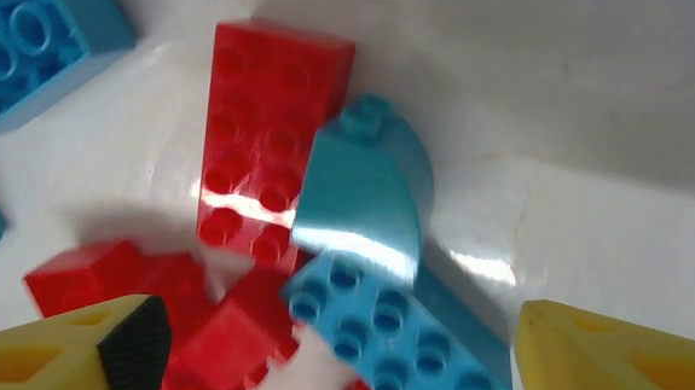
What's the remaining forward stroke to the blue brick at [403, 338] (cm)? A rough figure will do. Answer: about 2 cm
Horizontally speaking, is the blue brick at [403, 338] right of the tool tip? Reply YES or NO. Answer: YES
